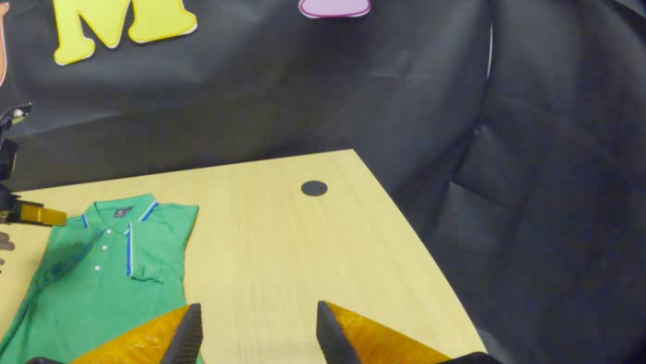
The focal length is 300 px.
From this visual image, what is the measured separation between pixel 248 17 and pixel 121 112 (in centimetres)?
36.7

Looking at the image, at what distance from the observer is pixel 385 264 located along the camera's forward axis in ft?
1.38

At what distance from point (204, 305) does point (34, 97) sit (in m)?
0.68

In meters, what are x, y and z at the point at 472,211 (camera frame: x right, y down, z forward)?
(0.436, 0.093, 0.771)

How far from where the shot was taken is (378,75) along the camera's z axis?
615 millimetres

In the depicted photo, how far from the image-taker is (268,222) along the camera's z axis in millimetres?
507

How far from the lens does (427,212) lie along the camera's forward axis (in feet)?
2.93

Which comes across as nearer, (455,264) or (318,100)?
(318,100)

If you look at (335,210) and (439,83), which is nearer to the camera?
(335,210)

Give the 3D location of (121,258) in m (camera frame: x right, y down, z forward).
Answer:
(-0.330, 0.151, 0.396)

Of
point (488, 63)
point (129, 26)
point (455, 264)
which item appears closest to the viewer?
point (129, 26)

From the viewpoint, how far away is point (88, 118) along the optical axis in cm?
50.6

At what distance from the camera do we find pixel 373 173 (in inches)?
30.78

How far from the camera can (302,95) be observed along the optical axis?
0.62 metres

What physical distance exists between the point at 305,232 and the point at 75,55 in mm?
644

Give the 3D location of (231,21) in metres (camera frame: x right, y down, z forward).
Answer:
(-0.159, -0.359, 0.481)

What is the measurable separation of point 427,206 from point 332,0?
0.69 metres

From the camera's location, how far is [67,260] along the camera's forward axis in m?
0.36

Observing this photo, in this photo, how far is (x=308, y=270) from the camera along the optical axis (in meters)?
0.41

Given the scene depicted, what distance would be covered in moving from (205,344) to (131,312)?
0.410 feet

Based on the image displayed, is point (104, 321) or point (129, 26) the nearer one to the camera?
point (104, 321)

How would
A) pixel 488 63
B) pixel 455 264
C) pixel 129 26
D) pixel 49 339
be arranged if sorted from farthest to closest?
pixel 455 264, pixel 488 63, pixel 129 26, pixel 49 339

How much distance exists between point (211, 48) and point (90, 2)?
0.31 m
